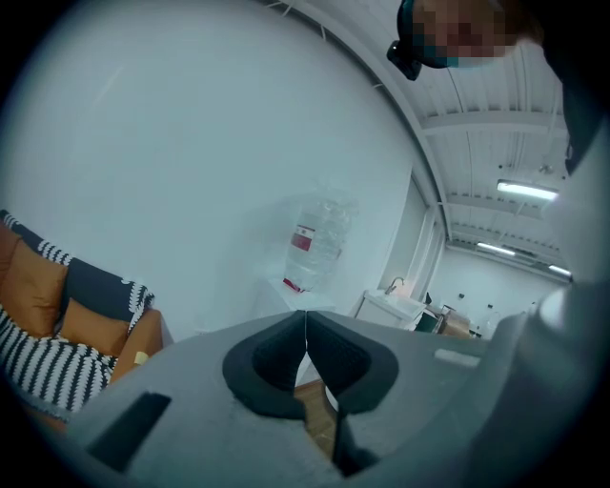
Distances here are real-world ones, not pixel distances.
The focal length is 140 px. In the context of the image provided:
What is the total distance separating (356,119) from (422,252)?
289.8cm

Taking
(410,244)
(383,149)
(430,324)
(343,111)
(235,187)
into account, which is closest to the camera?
(235,187)

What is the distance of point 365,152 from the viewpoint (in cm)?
97.9

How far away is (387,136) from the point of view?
3.629 ft

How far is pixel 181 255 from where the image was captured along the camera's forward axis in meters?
0.539

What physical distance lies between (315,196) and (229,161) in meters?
0.457

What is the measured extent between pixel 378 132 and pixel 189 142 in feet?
4.624

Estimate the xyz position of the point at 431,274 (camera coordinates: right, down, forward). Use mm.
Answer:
(3944, 1012, 3636)

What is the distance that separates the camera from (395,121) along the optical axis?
3.773ft

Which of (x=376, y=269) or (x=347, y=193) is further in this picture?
(x=376, y=269)

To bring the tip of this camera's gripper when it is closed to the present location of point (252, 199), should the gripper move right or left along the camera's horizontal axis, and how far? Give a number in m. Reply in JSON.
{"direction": "left", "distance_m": 0.267}

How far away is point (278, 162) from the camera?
2.230 feet

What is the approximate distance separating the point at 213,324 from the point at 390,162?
1.910 meters

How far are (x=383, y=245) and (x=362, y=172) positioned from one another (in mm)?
775

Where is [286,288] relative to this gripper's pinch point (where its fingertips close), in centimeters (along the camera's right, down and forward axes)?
(-10.2, 17.1, 56.4)

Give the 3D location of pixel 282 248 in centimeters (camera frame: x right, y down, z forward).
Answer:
(-12.9, 3.6, 79.5)

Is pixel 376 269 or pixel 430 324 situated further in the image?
pixel 430 324

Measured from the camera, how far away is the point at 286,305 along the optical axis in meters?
0.566

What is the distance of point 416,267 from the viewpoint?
100.92 inches

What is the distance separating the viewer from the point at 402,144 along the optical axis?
1289 mm

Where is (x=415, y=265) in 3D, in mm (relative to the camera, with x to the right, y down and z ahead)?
(2290, 494, 2581)

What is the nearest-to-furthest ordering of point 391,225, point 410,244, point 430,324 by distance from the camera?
point 391,225
point 430,324
point 410,244

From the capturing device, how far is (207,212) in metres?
0.567

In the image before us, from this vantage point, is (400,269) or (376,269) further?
(400,269)

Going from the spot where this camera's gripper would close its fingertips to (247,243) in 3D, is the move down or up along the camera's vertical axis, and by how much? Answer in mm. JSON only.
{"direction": "up", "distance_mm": 45}

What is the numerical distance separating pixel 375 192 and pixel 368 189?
0.103 metres

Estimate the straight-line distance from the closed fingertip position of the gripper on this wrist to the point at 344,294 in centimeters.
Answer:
120.5
